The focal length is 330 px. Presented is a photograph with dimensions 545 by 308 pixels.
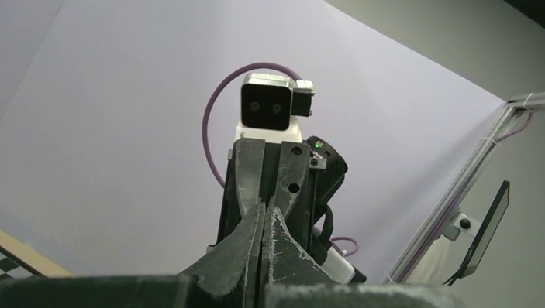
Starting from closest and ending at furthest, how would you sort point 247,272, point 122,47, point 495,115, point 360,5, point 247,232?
point 247,272, point 247,232, point 495,115, point 122,47, point 360,5

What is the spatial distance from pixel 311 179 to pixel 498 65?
243.9 cm

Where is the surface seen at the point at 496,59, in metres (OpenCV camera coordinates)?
(1.473, -0.619, 2.130)

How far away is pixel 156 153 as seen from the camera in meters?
0.84

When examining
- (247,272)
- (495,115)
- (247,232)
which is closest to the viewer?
(247,272)

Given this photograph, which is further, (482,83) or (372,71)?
(482,83)

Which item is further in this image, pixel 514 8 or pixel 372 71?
pixel 514 8

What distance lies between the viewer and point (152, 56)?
82.7 cm

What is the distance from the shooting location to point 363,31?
795mm

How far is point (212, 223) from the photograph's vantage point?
842mm

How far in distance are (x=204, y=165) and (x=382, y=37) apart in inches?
21.00

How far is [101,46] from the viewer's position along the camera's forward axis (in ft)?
2.73

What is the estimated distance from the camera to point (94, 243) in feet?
2.83

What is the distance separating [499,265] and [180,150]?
2480mm

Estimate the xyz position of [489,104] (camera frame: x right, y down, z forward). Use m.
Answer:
(0.511, -0.116, 0.763)

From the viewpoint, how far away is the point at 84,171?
85.4cm

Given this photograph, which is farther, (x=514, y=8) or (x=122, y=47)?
(x=514, y=8)

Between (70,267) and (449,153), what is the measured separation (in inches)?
39.19

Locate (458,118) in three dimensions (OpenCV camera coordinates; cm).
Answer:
(44.2, -8.6, 77.4)

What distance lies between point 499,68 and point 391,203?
6.317 feet

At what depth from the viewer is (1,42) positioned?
0.76 metres

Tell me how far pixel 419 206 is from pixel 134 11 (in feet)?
2.76

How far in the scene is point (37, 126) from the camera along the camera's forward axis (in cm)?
85.3
